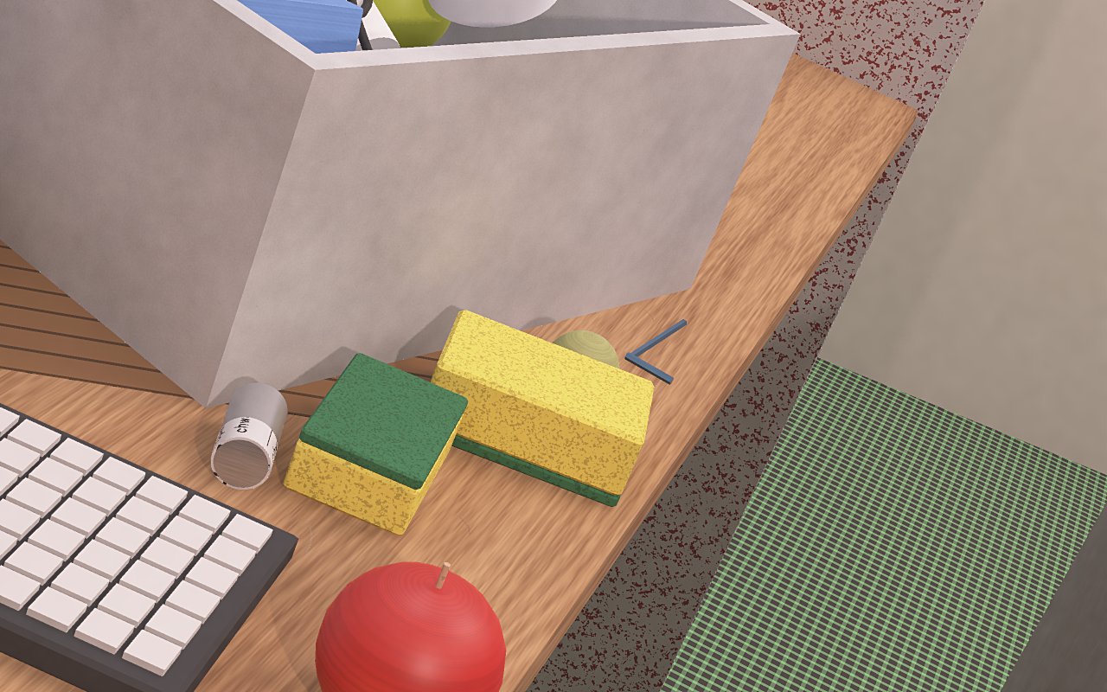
- From the camera's point of view, which is nearer: point x=954, y=322 or the sponge at pixel x=544, y=407?
- The sponge at pixel x=544, y=407
- Length of the straight line joining the sponge at pixel x=544, y=407 and point x=1079, y=36? Answer in inches.
- 102.7 inches
- How far is the battery at pixel x=249, y=436 from where the picture was taken? Answer in inches.
- 34.1 inches
- Looking at this photo, is the hex key at pixel x=649, y=345 farther from the camera than point x=713, y=625?
- No
